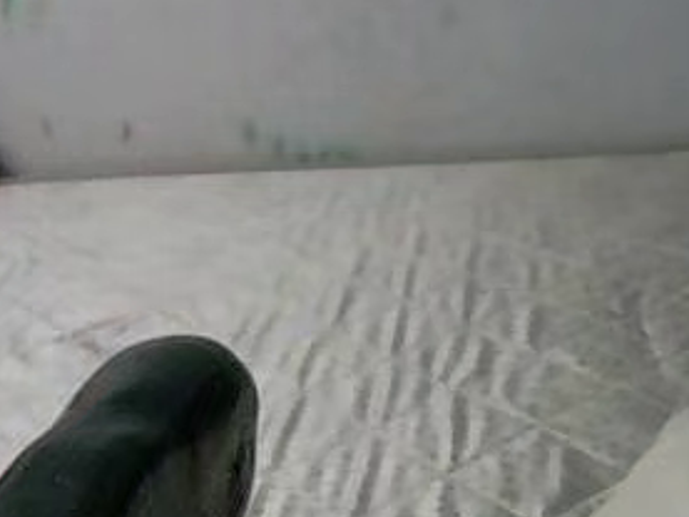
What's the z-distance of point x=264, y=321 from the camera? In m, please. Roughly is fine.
1.05
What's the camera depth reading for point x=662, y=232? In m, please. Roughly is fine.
1.14
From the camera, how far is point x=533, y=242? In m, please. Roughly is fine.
1.17
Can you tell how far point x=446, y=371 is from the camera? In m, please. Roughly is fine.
0.91
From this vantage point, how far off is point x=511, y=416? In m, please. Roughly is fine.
0.83
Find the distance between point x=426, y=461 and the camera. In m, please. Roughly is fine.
0.78
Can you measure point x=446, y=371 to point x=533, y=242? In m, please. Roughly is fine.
0.31
